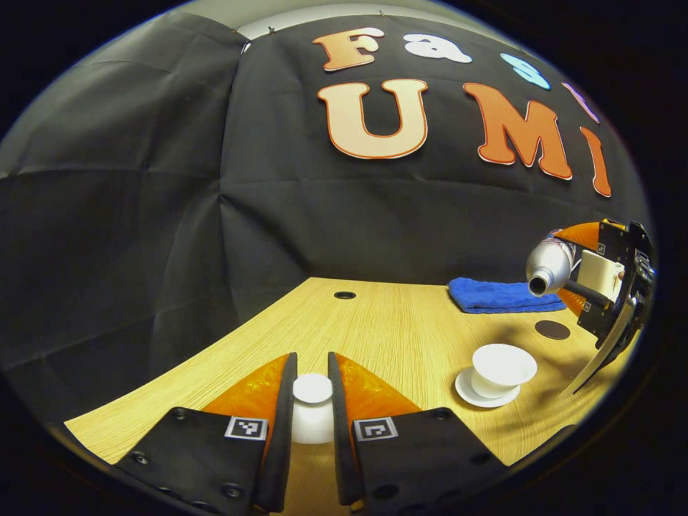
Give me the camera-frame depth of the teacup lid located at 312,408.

Somewhere near 0.084 metres.

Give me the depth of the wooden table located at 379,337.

Somewhere near 0.381 metres.

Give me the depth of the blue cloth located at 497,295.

Somewhere near 0.486 metres.

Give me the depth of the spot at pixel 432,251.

Somewhere near 0.627 metres.

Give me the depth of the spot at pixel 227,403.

Somewhere near 0.070 metres.

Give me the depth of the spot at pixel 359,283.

Somewhere near 0.692 metres.

